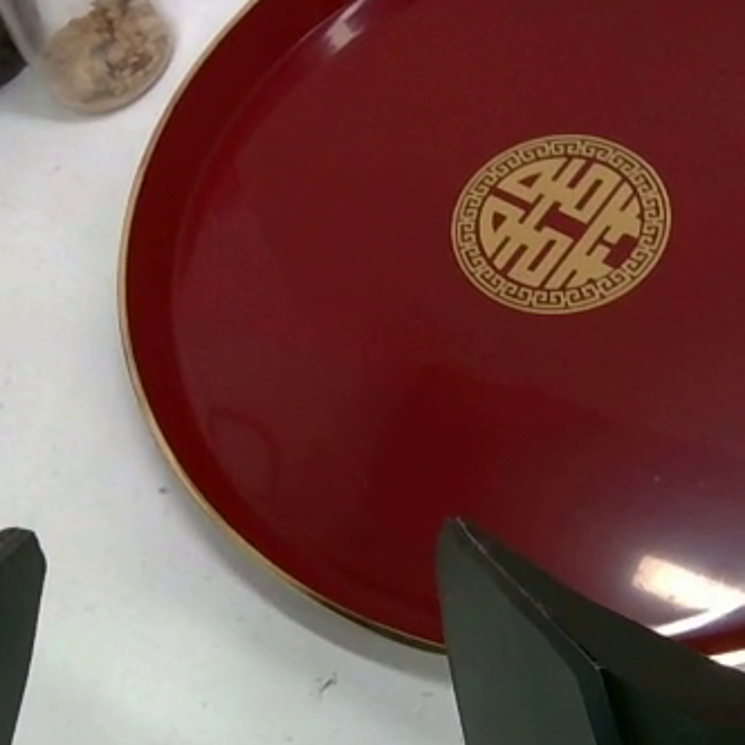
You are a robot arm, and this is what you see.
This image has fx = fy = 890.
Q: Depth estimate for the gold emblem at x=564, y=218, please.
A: 29.5 cm, roughly.
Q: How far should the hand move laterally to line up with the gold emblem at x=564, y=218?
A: My estimate is 10.6 cm to the right.
